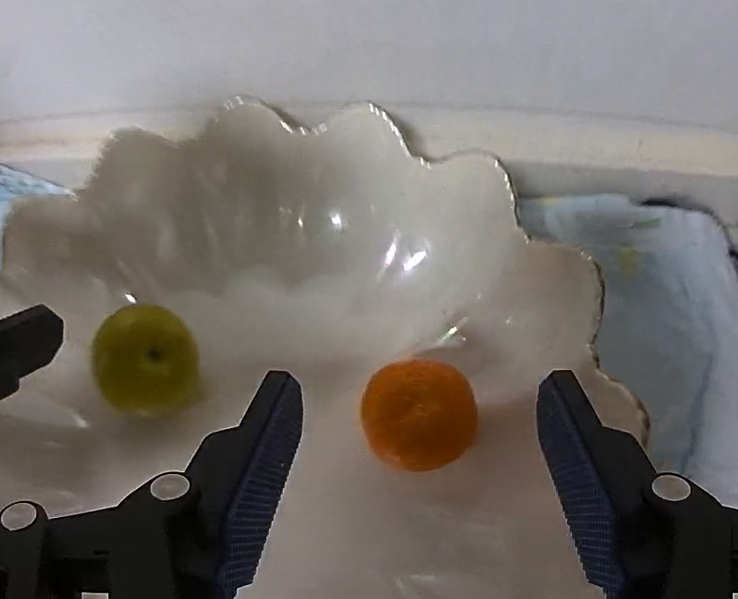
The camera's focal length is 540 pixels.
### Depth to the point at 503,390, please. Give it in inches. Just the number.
8.1

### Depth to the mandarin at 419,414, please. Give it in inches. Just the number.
7.6

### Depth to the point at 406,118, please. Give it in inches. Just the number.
10.3

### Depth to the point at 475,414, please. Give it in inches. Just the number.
7.8

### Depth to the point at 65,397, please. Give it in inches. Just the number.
9.0

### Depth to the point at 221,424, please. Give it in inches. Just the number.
9.1

